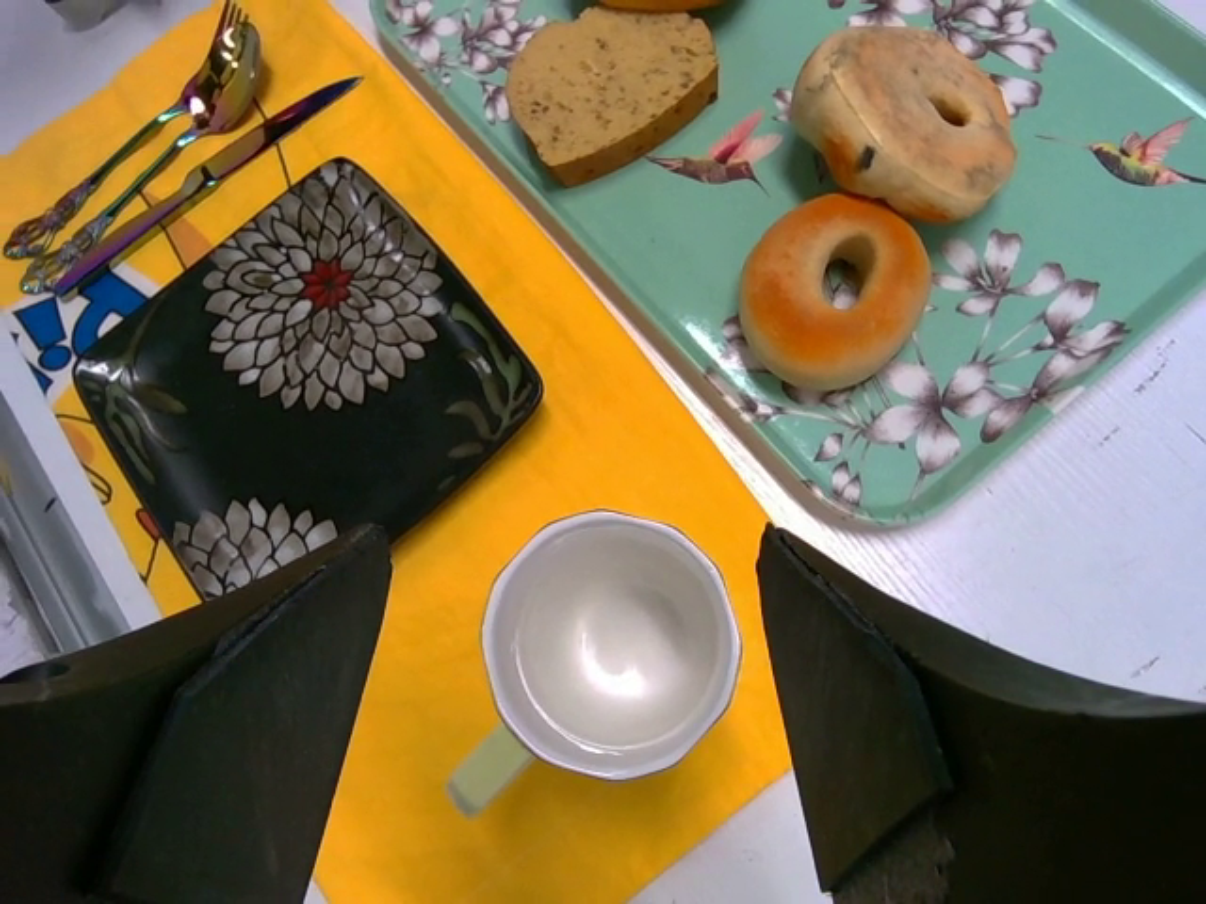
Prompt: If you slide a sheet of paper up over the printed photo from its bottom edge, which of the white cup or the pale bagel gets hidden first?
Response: the white cup

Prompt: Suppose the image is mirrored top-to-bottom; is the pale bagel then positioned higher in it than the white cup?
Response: no

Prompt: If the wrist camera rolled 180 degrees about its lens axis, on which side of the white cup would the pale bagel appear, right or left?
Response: left

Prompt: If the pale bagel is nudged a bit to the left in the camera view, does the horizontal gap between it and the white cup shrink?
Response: yes

